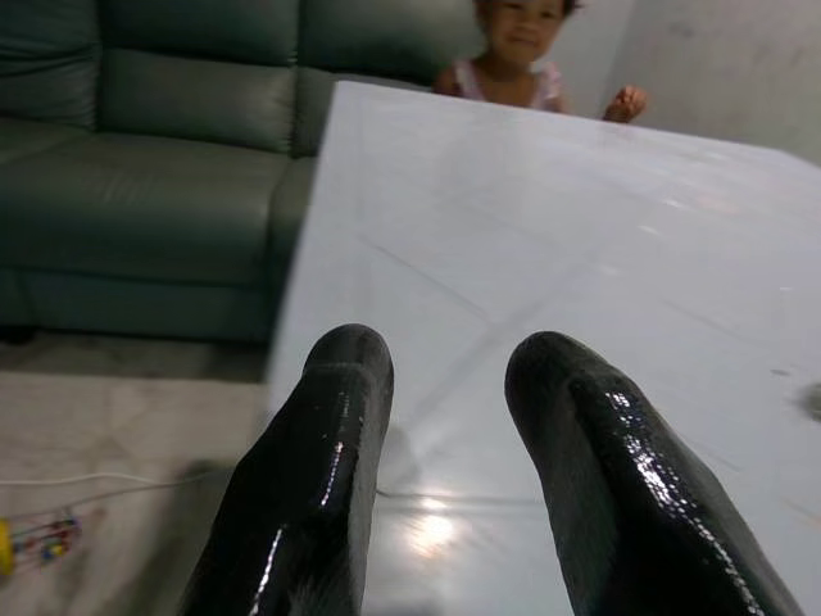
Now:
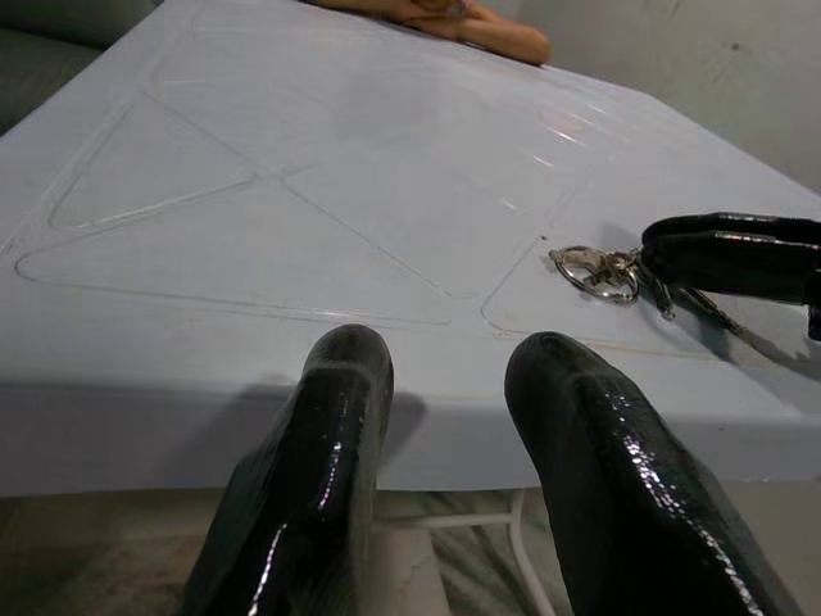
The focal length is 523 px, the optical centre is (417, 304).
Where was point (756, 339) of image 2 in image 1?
out of view
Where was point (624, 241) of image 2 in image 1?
out of view
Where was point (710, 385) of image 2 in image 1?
out of view
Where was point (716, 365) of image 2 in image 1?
out of view
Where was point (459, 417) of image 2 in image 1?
out of view
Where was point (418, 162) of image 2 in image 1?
[618, 285]
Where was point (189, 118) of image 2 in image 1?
[408, 263]
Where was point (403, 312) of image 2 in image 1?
hidden
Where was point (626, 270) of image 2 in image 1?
out of view
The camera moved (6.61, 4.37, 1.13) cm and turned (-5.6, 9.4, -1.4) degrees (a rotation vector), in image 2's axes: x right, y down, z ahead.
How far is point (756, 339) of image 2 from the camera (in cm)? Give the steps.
Match in image 1: out of view, so can't triangulate
Estimated depth ≈ 23.5 cm
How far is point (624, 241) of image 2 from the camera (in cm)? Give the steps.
Match in image 1: out of view, so can't triangulate
Estimated depth ≈ 28.9 cm
